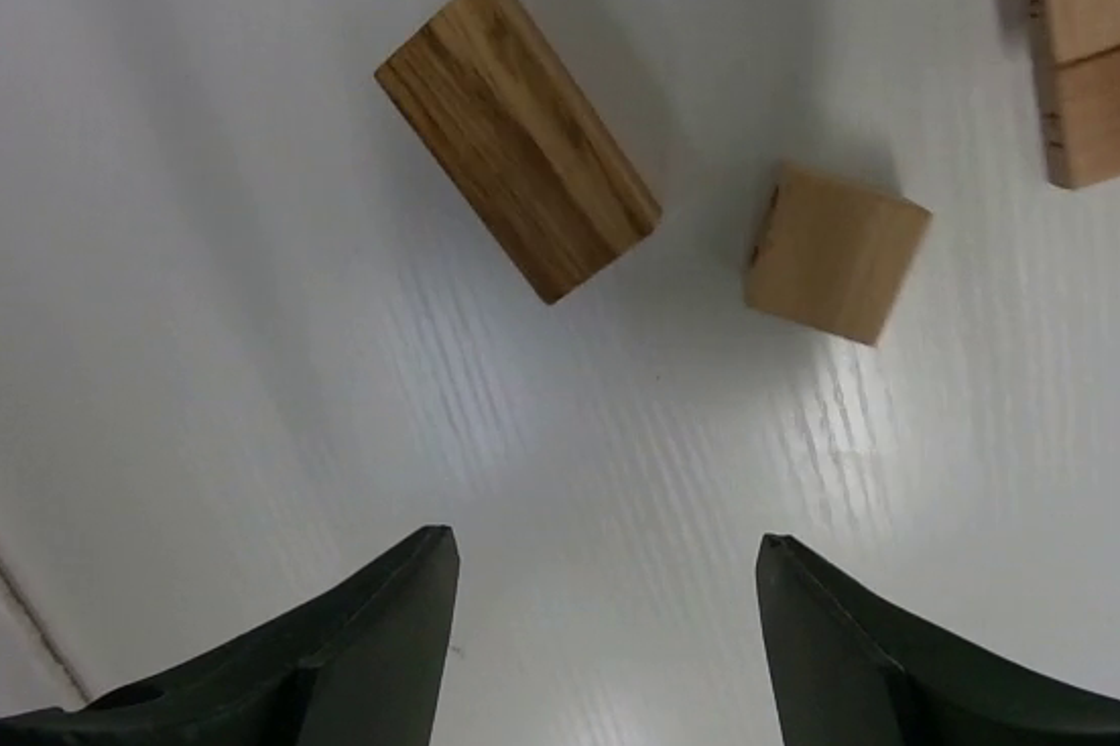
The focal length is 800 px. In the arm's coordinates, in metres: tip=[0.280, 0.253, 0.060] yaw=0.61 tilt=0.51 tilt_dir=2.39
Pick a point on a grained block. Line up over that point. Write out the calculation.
Grained block: pixel (474, 82)
Going straight down, the gripper lands at: (631, 431)
Error right in the image ≈ -0.029 m
Error up in the image ≈ 0.084 m
Image right, in the arm's axes = (cos(yaw), sin(yaw)) = (cos(0.61), sin(0.61)) = (0.820, 0.573)
Image up, in the arm's axes = (-sin(yaw), cos(yaw)) = (-0.573, 0.820)
Move = error right × image right + error up × image up = -0.029 × (0.820, 0.573) + 0.084 × (-0.573, 0.820) = (-0.072, 0.052) m
Goal = tip + move = (0.280, 0.253) + (-0.072, 0.052) = (0.208, 0.305) m
Distance to move = √((-0.072)² + 0.052²) = 0.089 m
Already lined up (within 0.02 m)? 0.089 ≥ 0.02, so no
